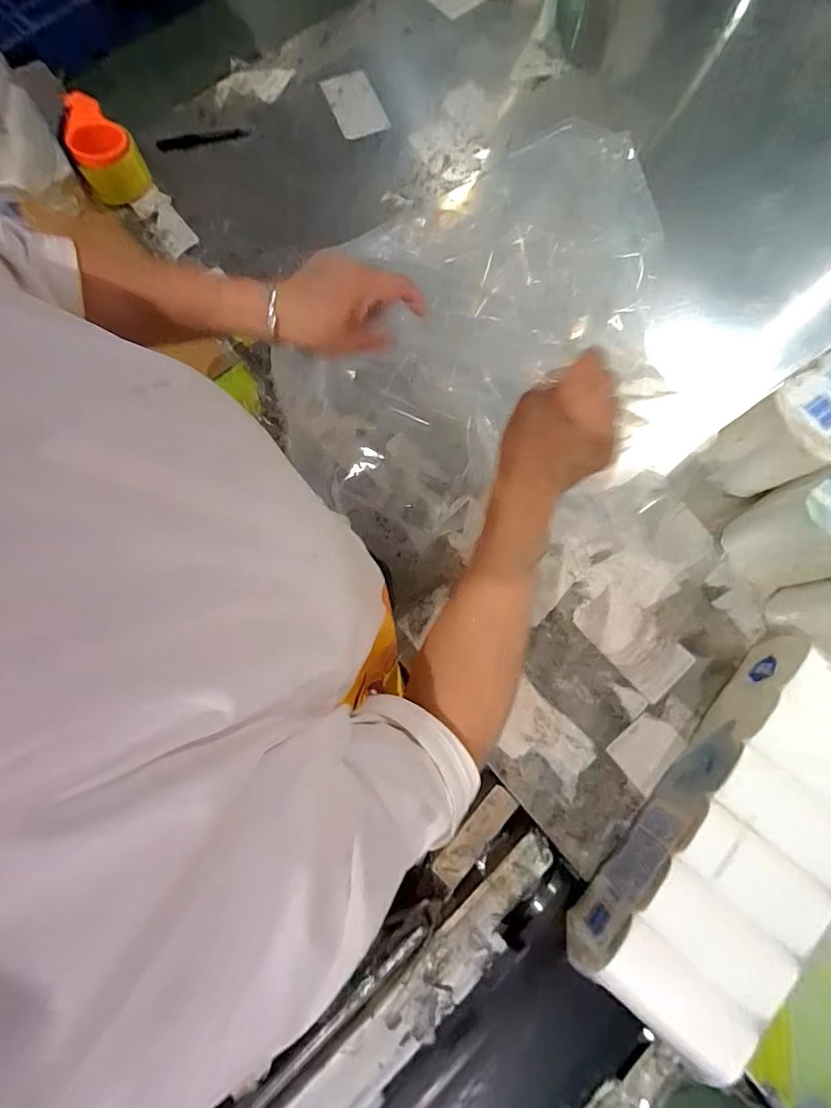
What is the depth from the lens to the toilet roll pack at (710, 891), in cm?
45.7
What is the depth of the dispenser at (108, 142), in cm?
66.9
